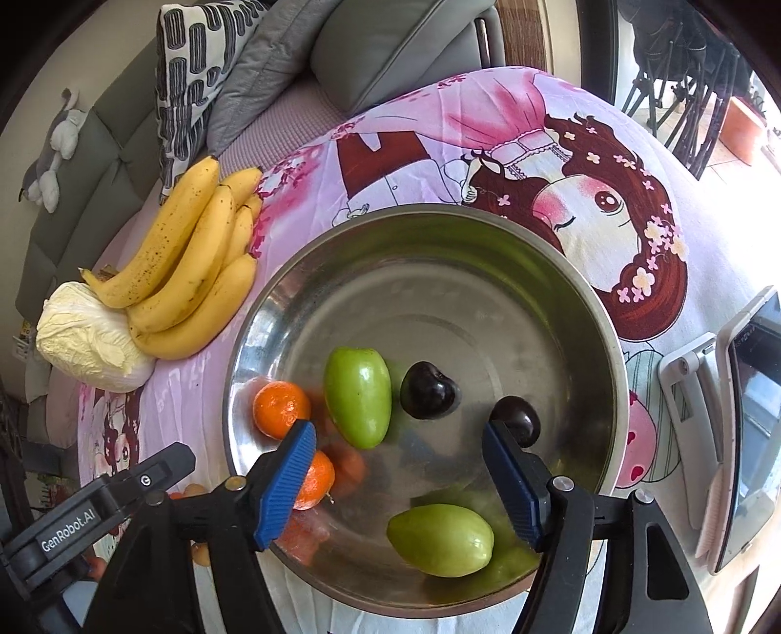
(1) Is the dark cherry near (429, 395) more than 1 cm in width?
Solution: yes
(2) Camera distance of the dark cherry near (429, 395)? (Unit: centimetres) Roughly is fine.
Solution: 15
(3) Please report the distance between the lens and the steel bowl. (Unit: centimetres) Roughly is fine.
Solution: 18
